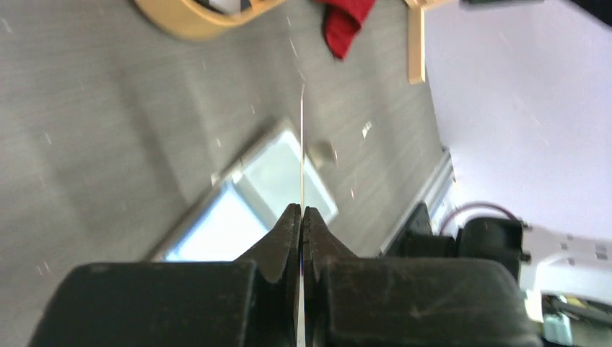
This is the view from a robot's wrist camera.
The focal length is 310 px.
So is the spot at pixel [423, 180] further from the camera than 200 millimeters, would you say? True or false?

True

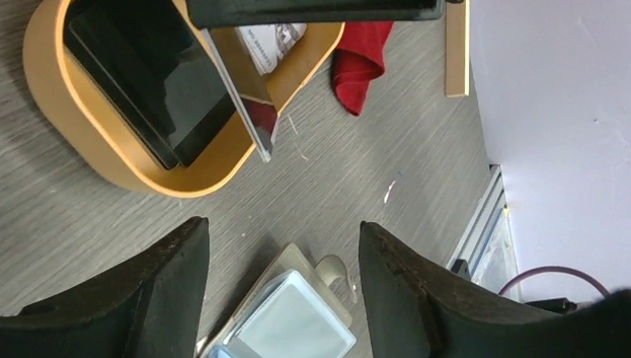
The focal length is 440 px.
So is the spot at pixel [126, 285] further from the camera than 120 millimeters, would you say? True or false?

False

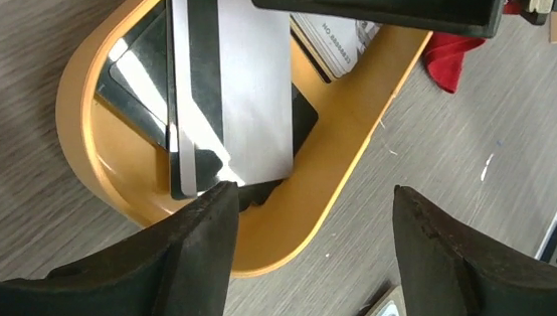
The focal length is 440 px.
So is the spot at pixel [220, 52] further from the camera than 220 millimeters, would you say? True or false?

False

